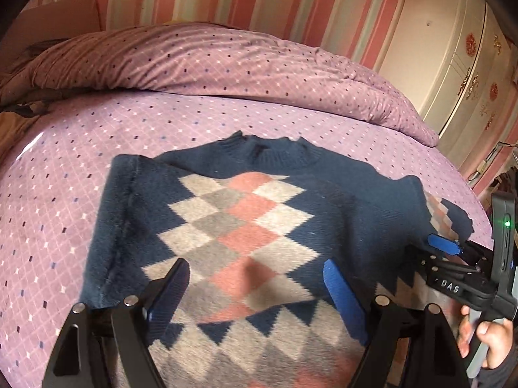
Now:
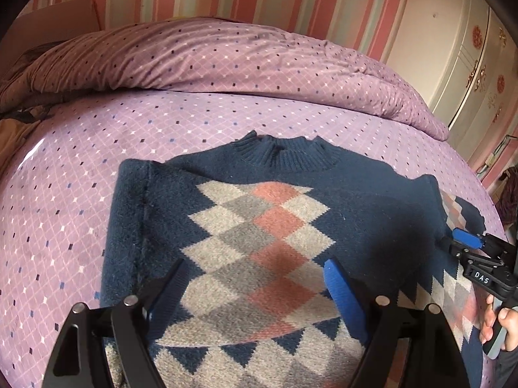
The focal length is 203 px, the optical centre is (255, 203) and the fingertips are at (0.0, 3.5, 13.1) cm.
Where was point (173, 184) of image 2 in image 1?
[157, 176]
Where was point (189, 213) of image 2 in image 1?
[169, 202]
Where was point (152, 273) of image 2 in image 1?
[129, 252]
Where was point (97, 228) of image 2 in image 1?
[90, 214]
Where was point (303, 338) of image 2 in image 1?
[277, 320]
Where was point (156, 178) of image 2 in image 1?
[143, 170]
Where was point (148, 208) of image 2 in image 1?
[133, 197]
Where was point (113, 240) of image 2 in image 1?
[99, 221]
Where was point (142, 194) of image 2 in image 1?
[128, 184]
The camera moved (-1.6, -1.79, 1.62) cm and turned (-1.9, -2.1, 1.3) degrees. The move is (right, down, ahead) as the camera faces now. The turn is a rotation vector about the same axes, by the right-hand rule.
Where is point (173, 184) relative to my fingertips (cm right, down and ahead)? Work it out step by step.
In image 1: (157, 176)
Lens distortion: too large to triangulate
Depth by eye ≈ 20.9 cm
Right of the camera ≈ -8.9 cm
Down from the camera ≈ -2.1 cm
Offset = (right, down, depth) - fingertips = (-8.9, -2.1, 20.9) - (0.0, 3.5, 13.1) = (-8.9, -5.6, 7.8) cm
Between the fingers? no
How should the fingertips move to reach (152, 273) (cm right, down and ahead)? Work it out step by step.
In image 1: (129, 252)
Lens distortion: too large to triangulate
Depth by eye ≈ 14.6 cm
Right of the camera ≈ -8.6 cm
Down from the camera ≈ 5.8 cm
Offset = (right, down, depth) - fingertips = (-8.6, 5.8, 14.6) - (0.0, 3.5, 13.1) = (-8.6, 2.3, 1.5) cm
Between the fingers? no
